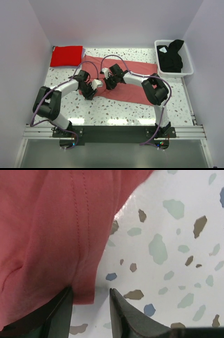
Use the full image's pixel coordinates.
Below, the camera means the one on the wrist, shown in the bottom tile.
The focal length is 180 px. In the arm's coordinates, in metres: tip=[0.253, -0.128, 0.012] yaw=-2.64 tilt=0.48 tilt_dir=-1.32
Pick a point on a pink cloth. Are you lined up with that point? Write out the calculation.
Pink cloth: at (20, 220)
Going straight down, the gripper lands at: (90, 290)
Error right in the picture ≈ -0.048 m
Error up in the picture ≈ 0.060 m
Picture right, in the arm's axes = (cos(yaw), sin(yaw)) = (cos(-2.64), sin(-2.64)) = (-0.877, -0.481)
Picture up, in the arm's axes = (-sin(yaw), cos(yaw)) = (0.481, -0.877)
Move = error right × picture right + error up × picture up = -0.048 × (-0.877, -0.481) + 0.060 × (0.481, -0.877) = (0.071, -0.030) m
New position = tip + move = (0.253, -0.128) + (0.071, -0.030) = (0.324, -0.158) m
Length of the move = √(0.071² + (-0.030)²) = 0.077 m
Lined up (within 0.02 m)? 0.077 ≥ 0.02, so no
